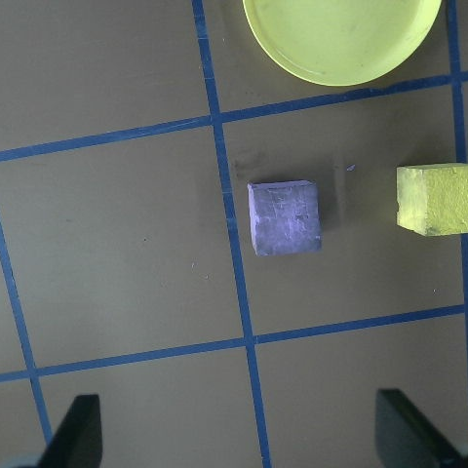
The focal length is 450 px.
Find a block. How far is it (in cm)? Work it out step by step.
Pixel: (443, 197)
Endpoints: (443, 164), (443, 234)
Size in the image = 234 - 164 = 70 px
Real size: about 6.2 cm
Depth = focal length * real size / size in the image = 450 * 6.2 / 70 = 39.9 cm
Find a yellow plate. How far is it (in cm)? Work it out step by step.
Pixel: (333, 43)
Endpoints: (259, 42), (419, 42)
Size in the image = 419 - 259 = 160 px
Real size: about 14.7 cm
Depth = focal length * real size / size in the image = 450 * 14.7 / 160 = 41.3 cm
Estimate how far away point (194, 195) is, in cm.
46.4
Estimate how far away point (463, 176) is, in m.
0.394
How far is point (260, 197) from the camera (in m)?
0.407
